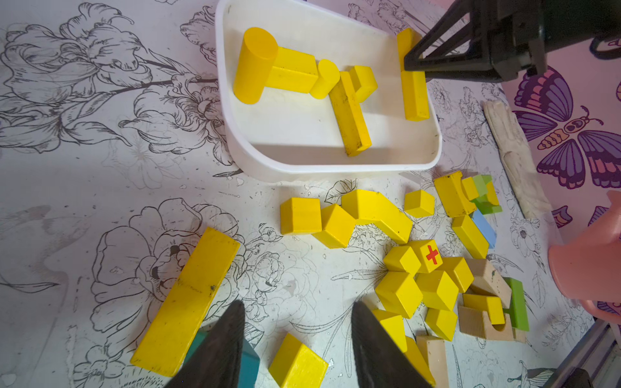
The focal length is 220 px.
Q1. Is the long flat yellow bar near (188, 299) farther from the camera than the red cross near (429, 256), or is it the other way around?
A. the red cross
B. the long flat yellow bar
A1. A. the red cross

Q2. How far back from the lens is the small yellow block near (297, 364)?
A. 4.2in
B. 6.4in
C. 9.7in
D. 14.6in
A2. B. 6.4in

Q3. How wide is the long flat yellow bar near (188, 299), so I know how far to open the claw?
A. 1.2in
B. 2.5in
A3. A. 1.2in

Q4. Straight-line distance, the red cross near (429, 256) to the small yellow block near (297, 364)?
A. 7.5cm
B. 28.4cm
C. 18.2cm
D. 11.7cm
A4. C. 18.2cm

